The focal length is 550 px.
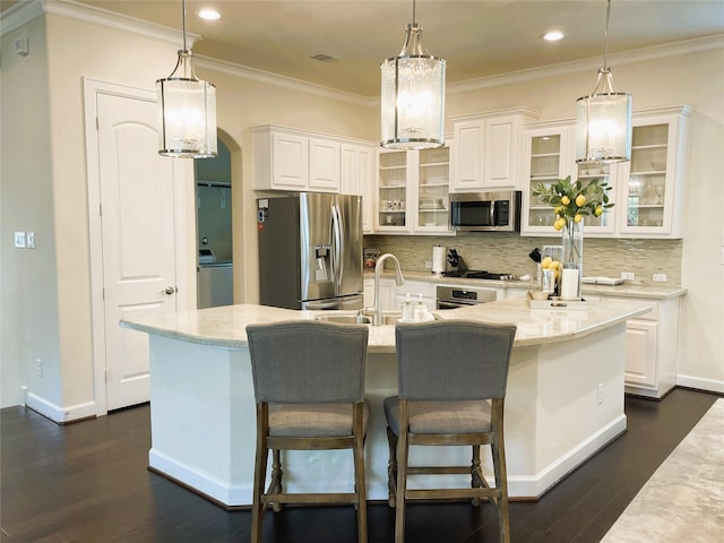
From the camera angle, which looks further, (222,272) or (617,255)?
(222,272)

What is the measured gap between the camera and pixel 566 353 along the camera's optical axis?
2.97m

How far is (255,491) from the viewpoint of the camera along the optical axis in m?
2.24

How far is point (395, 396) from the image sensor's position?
261cm

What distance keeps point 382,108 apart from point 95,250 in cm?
261

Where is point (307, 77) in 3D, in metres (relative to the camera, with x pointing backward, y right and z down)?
(-5.68, -0.57, -2.02)

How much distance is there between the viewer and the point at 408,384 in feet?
7.13

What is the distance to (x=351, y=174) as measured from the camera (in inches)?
236

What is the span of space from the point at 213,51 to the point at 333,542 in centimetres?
410

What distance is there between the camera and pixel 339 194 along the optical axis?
231 inches

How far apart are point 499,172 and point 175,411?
367 cm

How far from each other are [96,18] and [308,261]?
248cm

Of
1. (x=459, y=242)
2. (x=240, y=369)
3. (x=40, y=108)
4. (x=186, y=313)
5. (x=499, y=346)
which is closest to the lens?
(x=499, y=346)

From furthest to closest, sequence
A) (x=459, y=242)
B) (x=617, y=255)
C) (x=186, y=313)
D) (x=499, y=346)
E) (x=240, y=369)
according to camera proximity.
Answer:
(x=459, y=242) > (x=617, y=255) > (x=186, y=313) > (x=240, y=369) > (x=499, y=346)

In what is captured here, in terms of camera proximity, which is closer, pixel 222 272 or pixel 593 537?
pixel 593 537

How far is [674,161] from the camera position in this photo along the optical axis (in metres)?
4.41

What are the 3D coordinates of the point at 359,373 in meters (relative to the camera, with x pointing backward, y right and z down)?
(-2.16, -0.01, 0.40)

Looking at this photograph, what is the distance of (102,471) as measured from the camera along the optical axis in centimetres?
308

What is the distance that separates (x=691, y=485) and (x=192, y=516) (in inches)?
84.8

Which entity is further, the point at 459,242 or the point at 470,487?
the point at 459,242

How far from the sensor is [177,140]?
2.62 m

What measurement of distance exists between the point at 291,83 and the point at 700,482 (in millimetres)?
5319

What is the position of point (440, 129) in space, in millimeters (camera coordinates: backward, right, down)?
(-2352, 339, -612)
